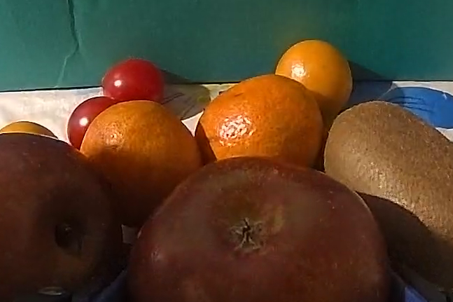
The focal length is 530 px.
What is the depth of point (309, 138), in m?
0.173
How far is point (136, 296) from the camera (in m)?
0.111
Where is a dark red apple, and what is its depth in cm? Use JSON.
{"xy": [258, 271], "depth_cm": 10.0}
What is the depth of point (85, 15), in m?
0.210
